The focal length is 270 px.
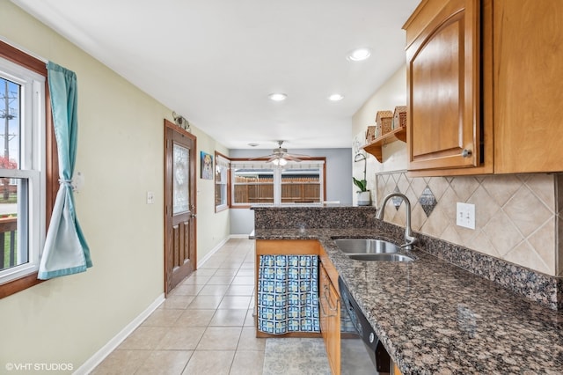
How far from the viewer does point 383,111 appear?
2.22 meters

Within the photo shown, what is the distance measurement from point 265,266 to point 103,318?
128cm

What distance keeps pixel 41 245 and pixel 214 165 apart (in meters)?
3.82

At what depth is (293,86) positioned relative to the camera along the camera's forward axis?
2.54 metres

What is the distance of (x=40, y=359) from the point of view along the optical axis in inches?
60.0

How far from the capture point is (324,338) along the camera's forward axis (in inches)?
83.3

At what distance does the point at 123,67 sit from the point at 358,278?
2268 mm

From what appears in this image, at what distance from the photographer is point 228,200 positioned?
6590 mm

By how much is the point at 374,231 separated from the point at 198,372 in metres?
1.78

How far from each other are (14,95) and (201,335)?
2.13 m

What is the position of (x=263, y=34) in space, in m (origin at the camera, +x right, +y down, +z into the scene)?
(-0.11, -0.93, 1.66)

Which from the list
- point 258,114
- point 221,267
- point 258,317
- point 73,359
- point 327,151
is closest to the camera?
point 73,359

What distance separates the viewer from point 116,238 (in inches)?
88.7

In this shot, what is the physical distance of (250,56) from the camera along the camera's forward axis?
1.94 meters

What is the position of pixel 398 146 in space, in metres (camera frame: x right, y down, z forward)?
(0.92, -0.32, 2.13)

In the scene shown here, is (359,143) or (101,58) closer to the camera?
(101,58)

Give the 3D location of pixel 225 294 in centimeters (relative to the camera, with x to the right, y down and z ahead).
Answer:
(-67, 128, 325)

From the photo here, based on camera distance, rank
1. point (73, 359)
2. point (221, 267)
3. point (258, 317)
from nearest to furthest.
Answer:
point (73, 359) < point (258, 317) < point (221, 267)

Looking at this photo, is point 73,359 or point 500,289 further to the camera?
point 73,359

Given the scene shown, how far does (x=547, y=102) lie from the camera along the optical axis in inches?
26.2

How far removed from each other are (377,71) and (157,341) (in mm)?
2869

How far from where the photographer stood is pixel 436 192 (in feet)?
5.29

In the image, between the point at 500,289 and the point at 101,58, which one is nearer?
the point at 500,289
